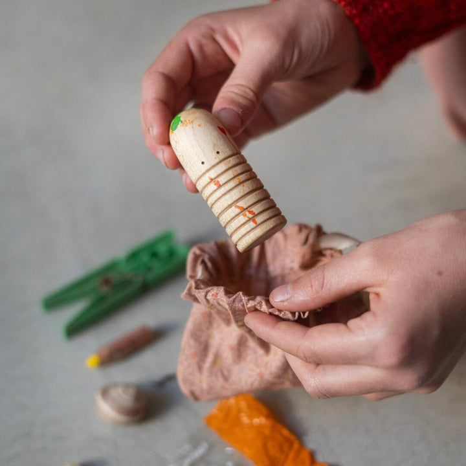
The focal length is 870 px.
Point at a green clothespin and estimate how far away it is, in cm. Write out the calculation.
Location: (120, 280)
Edges: (46, 310), (186, 245)
Size in pixels = sqrt((186 - 46)^2 + (310 - 245)^2) = 154 px
Physical size ≈ 8.7 cm
Distance = focal length * physical size / size in pixels = 870 * 8.7 / 154 = 49.1 cm
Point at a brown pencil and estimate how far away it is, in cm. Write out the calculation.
Location: (122, 347)
Edges: (86, 365), (153, 331)
Size in pixels = sqrt((153 - 86)^2 + (365 - 331)^2) = 75 px
Physical size ≈ 3.9 cm
Distance = focal length * physical size / size in pixels = 870 * 3.9 / 75 = 45.2 cm
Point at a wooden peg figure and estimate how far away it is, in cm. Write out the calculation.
Location: (225, 178)
Edges: (181, 112), (265, 239)
Size in pixels = sqrt((265 - 181)^2 + (239 - 112)^2) = 152 px
Physical size ≈ 6.0 cm
Distance = focal length * physical size / size in pixels = 870 * 6.0 / 152 = 34.3 cm
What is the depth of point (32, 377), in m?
0.447
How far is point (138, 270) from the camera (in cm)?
49.6
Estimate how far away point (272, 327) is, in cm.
34.8
